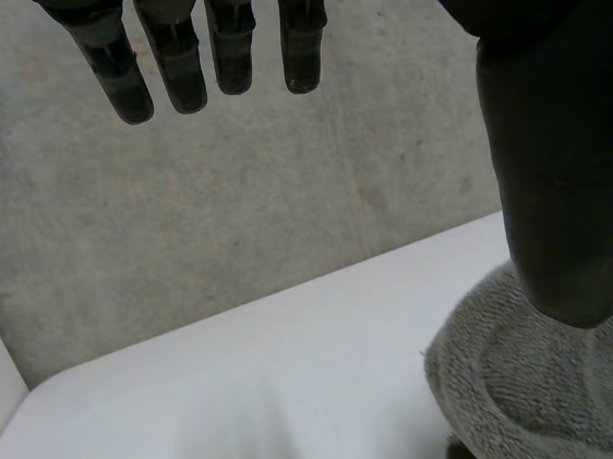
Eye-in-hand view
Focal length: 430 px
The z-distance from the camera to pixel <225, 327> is 64.4 cm.
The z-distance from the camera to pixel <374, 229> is 74.1 cm.
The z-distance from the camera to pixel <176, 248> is 66.2 cm.
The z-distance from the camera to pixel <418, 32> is 68.9 cm.
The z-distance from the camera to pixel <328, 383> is 46.0 cm.
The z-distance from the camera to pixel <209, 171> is 65.2 cm.
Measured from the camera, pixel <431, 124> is 72.8 cm away.
